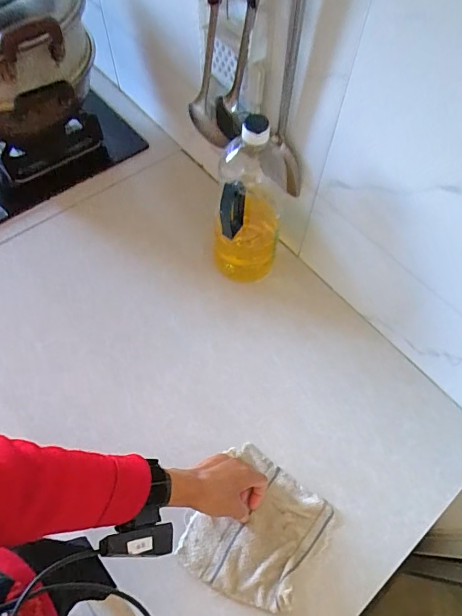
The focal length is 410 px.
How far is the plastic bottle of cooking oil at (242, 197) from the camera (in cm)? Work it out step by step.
Endpoints: (256, 113), (242, 282)
Actual size ≈ 25.9 cm
Size in the image = √((256 - 242)² + (282 - 113)²) = 170 px
Distance from the camera = focal length × actual size / size in the image = 410 × 25.9 / 170 = 62.5 cm
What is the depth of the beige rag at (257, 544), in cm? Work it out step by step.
Endpoints: (290, 475), (220, 594)
Actual size ≈ 18.1 cm
Size in the image = √((290 - 220)² + (594 - 475)²) = 138 px
Distance from the camera = focal length × actual size / size in the image = 410 × 18.1 / 138 = 53.8 cm
